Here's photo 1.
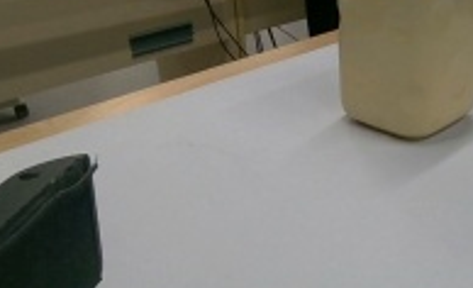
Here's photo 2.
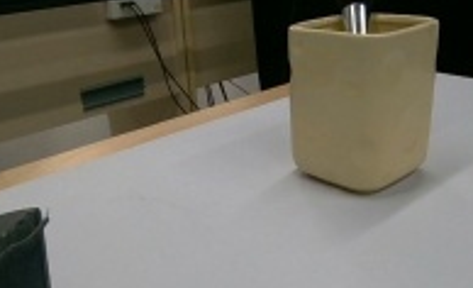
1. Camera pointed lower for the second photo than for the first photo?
no
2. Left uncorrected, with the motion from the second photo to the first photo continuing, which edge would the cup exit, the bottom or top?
top
